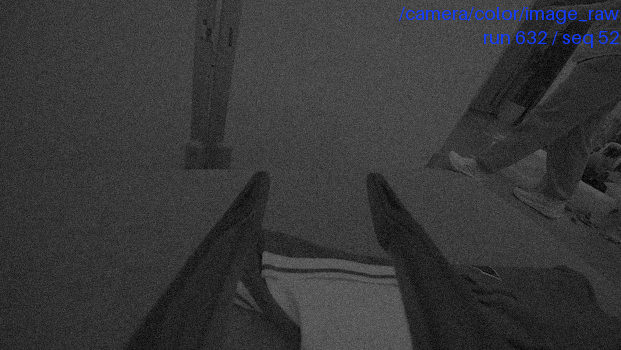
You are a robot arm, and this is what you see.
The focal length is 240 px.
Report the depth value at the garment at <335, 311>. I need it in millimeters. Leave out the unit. 165
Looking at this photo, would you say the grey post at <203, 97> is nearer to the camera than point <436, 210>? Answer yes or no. No.
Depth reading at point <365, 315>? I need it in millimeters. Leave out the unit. 167
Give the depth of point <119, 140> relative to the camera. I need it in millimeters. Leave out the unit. 494
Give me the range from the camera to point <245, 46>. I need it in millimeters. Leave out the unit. 497
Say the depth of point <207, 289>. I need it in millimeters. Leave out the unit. 60
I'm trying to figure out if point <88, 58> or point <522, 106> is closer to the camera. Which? point <88, 58>
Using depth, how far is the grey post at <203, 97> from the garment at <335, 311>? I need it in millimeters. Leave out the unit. 506
